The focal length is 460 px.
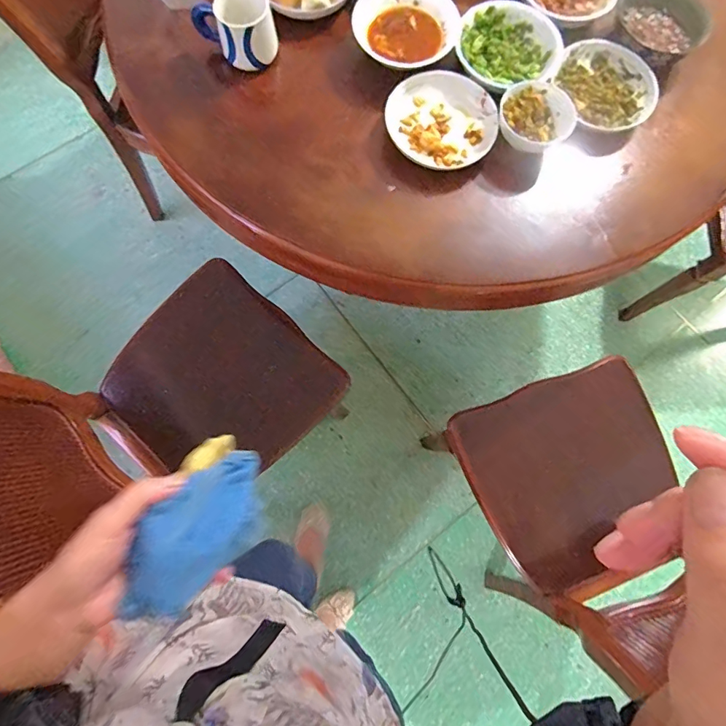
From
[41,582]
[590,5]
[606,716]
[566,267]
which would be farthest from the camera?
[590,5]

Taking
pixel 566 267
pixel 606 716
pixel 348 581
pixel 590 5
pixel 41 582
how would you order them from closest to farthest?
pixel 606 716, pixel 41 582, pixel 566 267, pixel 590 5, pixel 348 581

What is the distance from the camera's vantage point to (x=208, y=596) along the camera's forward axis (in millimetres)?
613

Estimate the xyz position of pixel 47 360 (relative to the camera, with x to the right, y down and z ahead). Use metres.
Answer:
(-0.969, -0.008, 1.409)

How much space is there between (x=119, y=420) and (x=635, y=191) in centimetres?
106.4

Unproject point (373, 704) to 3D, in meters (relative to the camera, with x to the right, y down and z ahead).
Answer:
(0.014, 0.456, 0.613)

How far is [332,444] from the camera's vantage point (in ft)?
4.565

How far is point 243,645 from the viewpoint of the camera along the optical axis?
558 mm

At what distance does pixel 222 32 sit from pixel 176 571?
31.03 inches

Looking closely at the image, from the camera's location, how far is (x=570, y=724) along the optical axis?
23.0cm

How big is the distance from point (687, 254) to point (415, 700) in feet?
5.740

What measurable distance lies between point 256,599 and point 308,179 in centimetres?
65.2

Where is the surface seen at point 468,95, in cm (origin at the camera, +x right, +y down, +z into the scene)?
(17.5, -44.5, 76.1)

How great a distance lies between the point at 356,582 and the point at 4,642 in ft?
3.763

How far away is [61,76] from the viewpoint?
1090 mm

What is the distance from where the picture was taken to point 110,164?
5.192 ft

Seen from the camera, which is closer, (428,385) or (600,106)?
(600,106)

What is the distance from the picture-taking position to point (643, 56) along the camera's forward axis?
79.7 cm

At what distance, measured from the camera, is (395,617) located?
1.336m

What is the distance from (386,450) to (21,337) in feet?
3.812

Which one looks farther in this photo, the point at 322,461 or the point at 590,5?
the point at 322,461

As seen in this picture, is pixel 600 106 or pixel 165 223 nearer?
pixel 600 106

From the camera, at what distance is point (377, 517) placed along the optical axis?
137.1 centimetres
